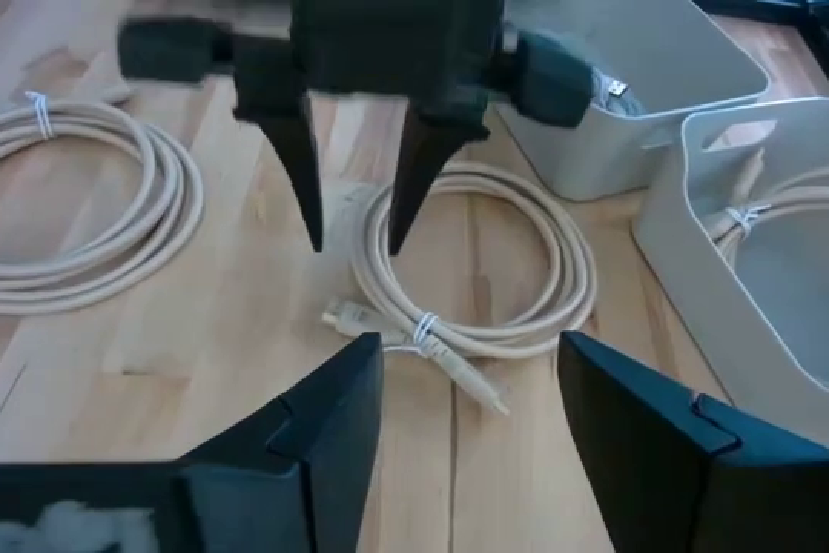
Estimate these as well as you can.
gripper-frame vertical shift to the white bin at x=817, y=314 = down 7.6 centimeters
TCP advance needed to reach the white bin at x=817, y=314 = 18.6 centimeters
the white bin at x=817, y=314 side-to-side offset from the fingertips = right 22.9 centimeters
